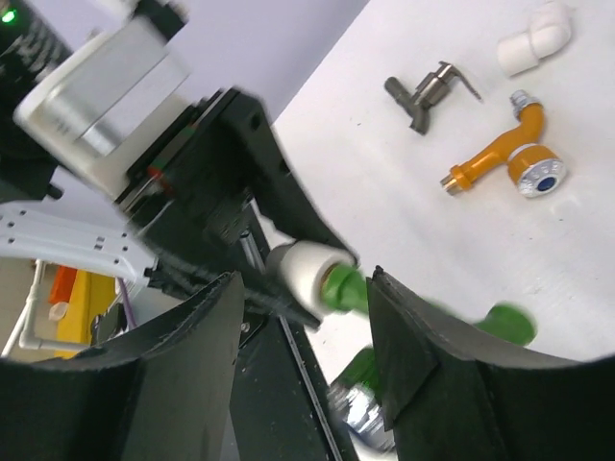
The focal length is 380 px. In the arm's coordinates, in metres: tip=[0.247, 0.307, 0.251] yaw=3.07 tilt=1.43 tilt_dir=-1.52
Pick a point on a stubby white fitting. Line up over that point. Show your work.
Stubby white fitting: at (306, 261)
Where the gripper would land: (507, 359)
Gap right in the image ≈ -0.035 m
Gap up in the image ≈ 0.033 m
Image right, in the arm's axes = (cos(yaw), sin(yaw)) = (cos(3.07), sin(3.07)) = (-0.997, 0.072)
Image up, in the arm's axes = (-sin(yaw), cos(yaw)) = (-0.072, -0.997)
Move = gap right × image right + gap up × image up = -0.035 × (-0.997, 0.072) + 0.033 × (-0.072, -0.997) = (0.033, -0.035) m
Goal = tip + move = (0.247, 0.307) + (0.033, -0.035) = (0.280, 0.272) m
Length of the move = √(0.033² + (-0.035)²) = 0.048 m
Lined up before the move (within 0.02 m)? 0.048 ≥ 0.02, so no
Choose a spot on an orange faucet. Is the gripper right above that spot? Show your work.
Orange faucet: at (536, 172)
Where the gripper would land: (507, 359)
Gap right in the image ≈ 0.069 m
Gap up in the image ≈ 0.131 m
Image right, in the arm's axes = (cos(yaw), sin(yaw)) = (cos(3.07), sin(3.07)) = (-0.997, 0.072)
Image up, in the arm's axes = (-sin(yaw), cos(yaw)) = (-0.072, -0.997)
Move = gap right × image right + gap up × image up = 0.069 × (-0.997, 0.072) + 0.131 × (-0.072, -0.997) = (-0.078, -0.126) m
Goal = tip + move = (0.247, 0.307) + (-0.078, -0.126) = (0.169, 0.181) m
Length of the move = √((-0.078)² + (-0.126)²) = 0.148 m
Lined up (within 0.02 m)? 0.148 ≥ 0.02, so no
